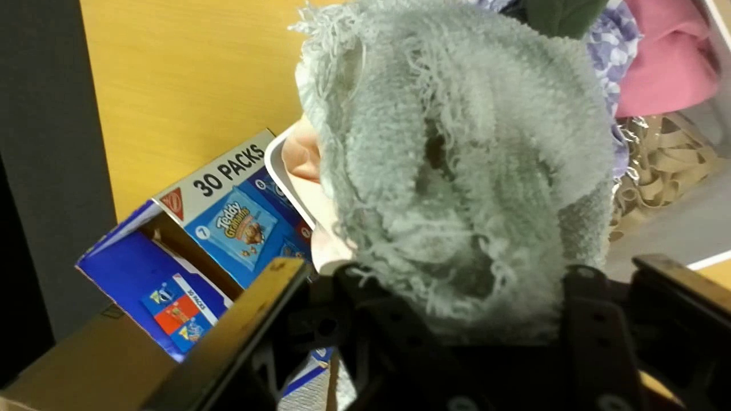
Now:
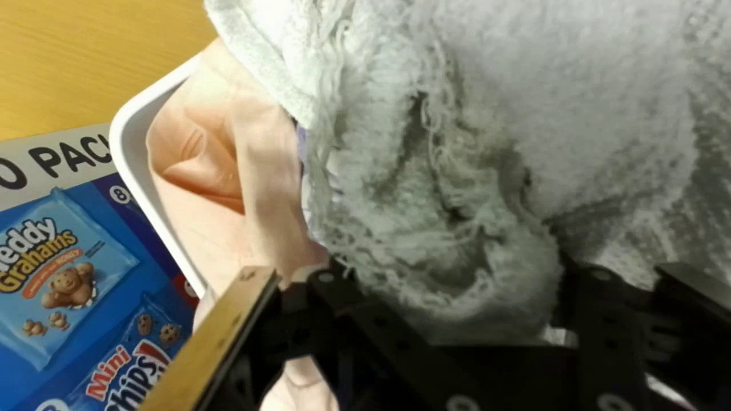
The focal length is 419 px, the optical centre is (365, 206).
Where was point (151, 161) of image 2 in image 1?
[286, 167]
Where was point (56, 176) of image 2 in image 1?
[231, 179]
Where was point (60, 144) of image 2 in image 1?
[228, 160]
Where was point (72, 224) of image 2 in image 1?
[245, 203]
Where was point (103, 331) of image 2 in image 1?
[271, 254]
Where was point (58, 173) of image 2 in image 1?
[232, 177]
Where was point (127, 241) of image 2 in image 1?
[269, 209]
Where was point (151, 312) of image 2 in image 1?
[289, 246]
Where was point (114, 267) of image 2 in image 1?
[267, 223]
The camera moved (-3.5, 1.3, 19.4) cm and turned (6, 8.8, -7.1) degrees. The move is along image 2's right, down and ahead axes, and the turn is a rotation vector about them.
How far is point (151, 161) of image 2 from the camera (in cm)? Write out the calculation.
Match in image 1: (286, 167)
Lens distortion: small
Corrected for the turn = (286, 167) rotated by (-6, -8.8, 7.1) degrees = (221, 196)
Parallax in x = 221 - 151 = 70 px
Pixels from centre = 221 - 365 = -144 px
Depth = (focal length * move right - pixels from centre * move ahead) / parallax = (419 * (-3.5) - (-144) * 19.4) / 70 = (-1466.5 - (-2793.6)) / 70 = 1327.1 / 70 = 19.0 cm
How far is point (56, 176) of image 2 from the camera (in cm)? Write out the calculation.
Match in image 1: (231, 179)
Lens distortion: small
Corrected for the turn = (231, 179) rotated by (-6, -8.8, 7.1) degrees = (158, 201)
Parallax in x = 158 - 56 = 102 px
Pixels from centre = 158 - 365 = -207 px
Depth = (focal length * move right - pixels from centre * move ahead) / parallax = (419 * (-3.5) - (-207) * 19.4) / 102 = (-1466.5 - (-4015.8)) / 102 = 2549.3 / 102 = 25.0 cm
